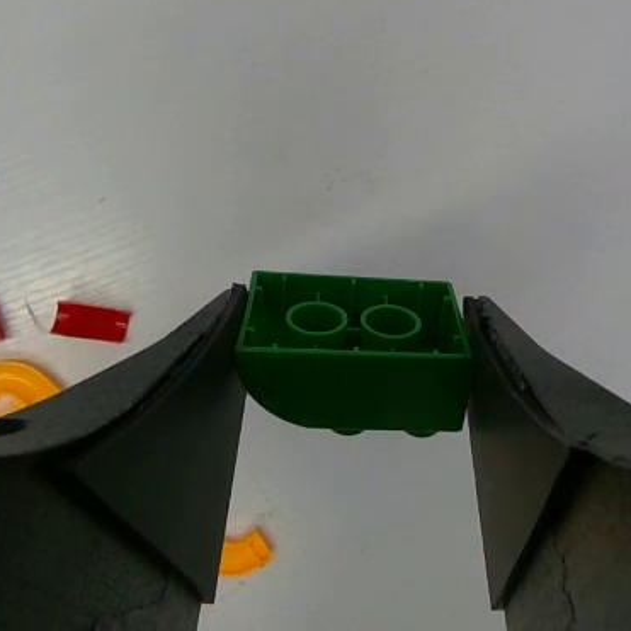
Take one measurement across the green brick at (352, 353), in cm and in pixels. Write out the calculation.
Physical size: about 3.6 cm
Edges: (348, 435), (357, 278)
Size in the image = sqrt((357 - 348)^2 + (435 - 278)^2) = 157 px
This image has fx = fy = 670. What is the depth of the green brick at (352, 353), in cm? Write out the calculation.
Depth = focal length * physical size / size in the image = 670 * 3.6 / 157 = 15.4 cm
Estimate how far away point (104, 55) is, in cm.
34.1
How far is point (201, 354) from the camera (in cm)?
10.3
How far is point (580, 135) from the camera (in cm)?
41.7
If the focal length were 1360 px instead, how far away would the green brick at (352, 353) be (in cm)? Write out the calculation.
Depth = focal length * physical size / size in the image = 1360 * 3.6 / 157 = 31.2 cm
